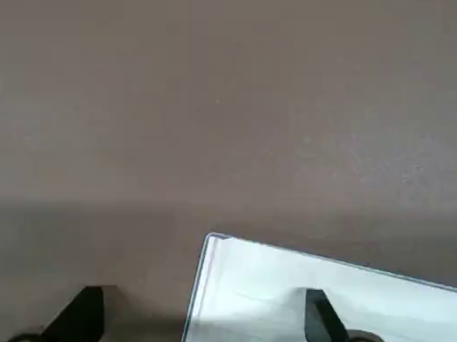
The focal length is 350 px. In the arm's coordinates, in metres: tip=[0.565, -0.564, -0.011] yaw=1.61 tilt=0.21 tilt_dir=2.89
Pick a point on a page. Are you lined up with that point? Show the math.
Page: at (258, 299)
Going straight down, the gripper lands at: (206, 292)
Gap right in the image ≈ 0.022 m
Gap up in the image ≈ 0.000 m
Image right, in the arm's axes = (cos(yaw), sin(yaw)) = (cos(1.61), sin(1.61)) = (-0.039, 0.999)
Image up, in the arm's axes = (-sin(yaw), cos(yaw)) = (-0.999, -0.039)
Move = gap right × image right + gap up × image up = 0.022 × (-0.039, 0.999) + 0.000 × (-0.999, -0.039) = (-0.001, 0.022) m
Target = tip + move = (0.565, -0.564) + (-0.001, 0.022) = (0.564, -0.542) m
Length of the move = √((-0.001)² + 0.022²) = 0.022 m
Lined up (within 0.02 m)? 0.022 ≥ 0.02, so no
